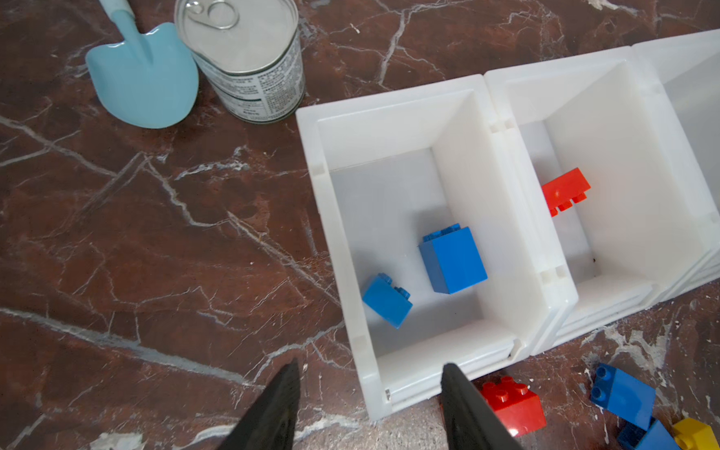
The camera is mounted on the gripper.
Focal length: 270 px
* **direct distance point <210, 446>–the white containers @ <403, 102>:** 25.0 centimetres
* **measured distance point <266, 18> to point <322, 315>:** 20.1 centimetres
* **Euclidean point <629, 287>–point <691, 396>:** 13.9 centimetres
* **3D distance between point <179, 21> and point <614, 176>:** 33.1 centimetres
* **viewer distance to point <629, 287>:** 20.0 centimetres
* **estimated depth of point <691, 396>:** 23.4 centimetres
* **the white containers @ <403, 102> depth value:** 16.3 centimetres
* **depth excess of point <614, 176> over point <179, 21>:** 3.4 centimetres
